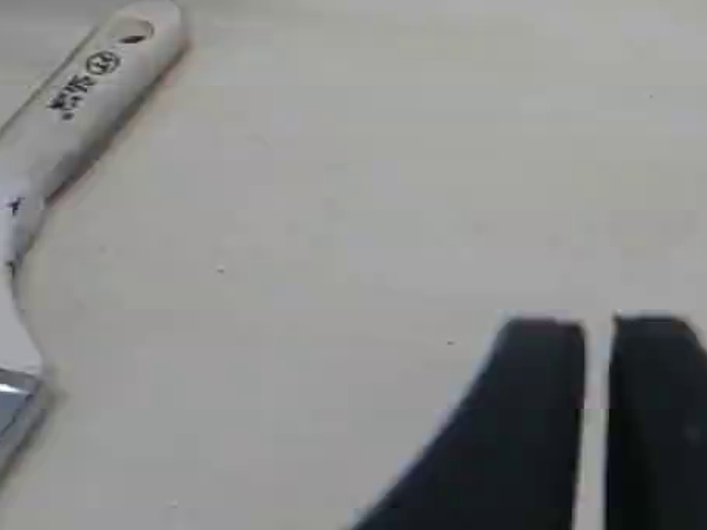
Depth to pixel (583, 145), please. (in meters)
0.430
Which one's nearer, pixel (628, 30) or pixel (650, 415)?
pixel (650, 415)
Distance of pixel (695, 446) from the lens in meters?
0.091
What is the distance between the camera and pixel (535, 280) in meters?
0.382
camera to pixel (157, 434) distance pls
(in meters)
0.342
How far off is pixel (168, 311) from whoever took this picture in meters?
0.373
Estimate the real-world distance between pixel (650, 415) and pixel (157, 434). (in meters)
0.256
